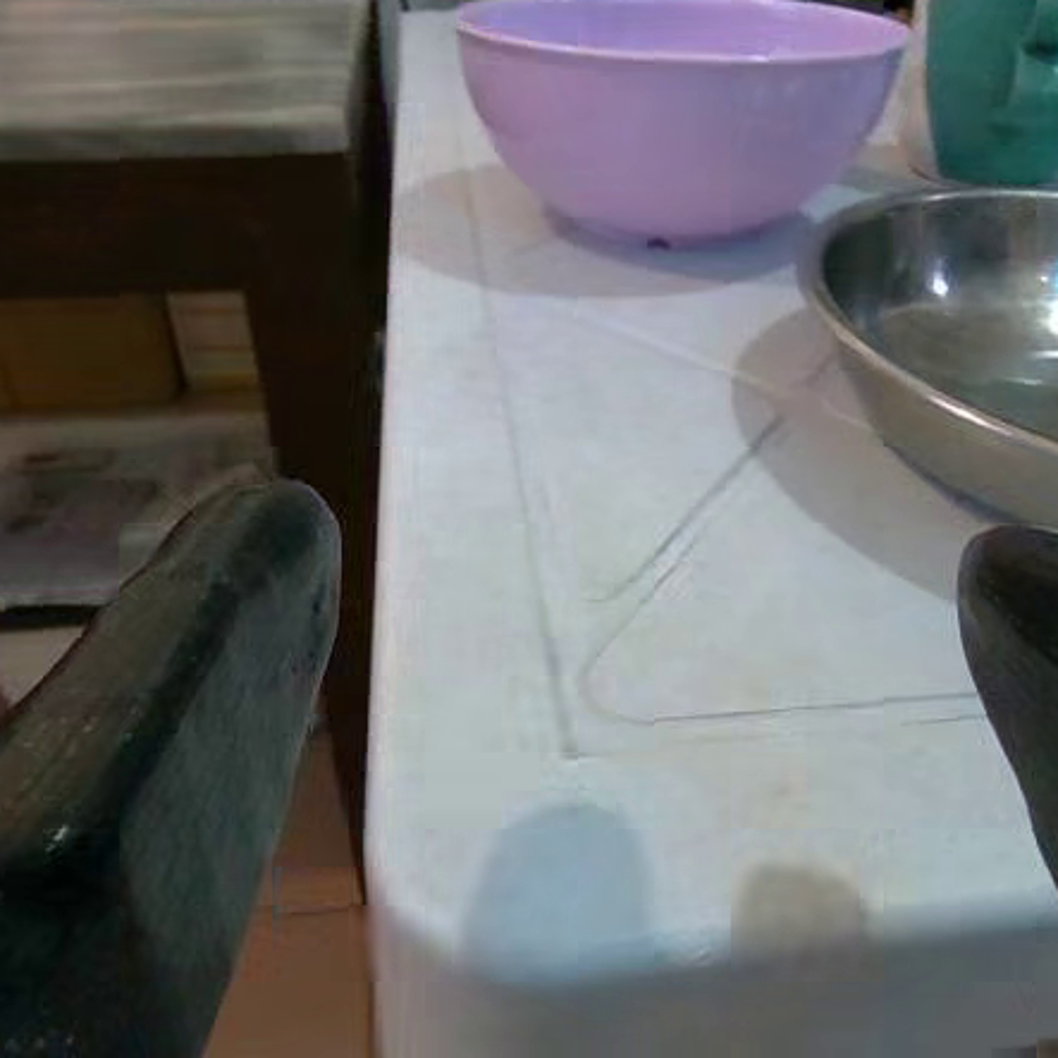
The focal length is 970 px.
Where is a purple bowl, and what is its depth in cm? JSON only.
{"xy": [677, 101], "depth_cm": 25.2}
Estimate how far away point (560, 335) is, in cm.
25.8
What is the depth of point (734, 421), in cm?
22.4
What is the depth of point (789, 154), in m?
0.270
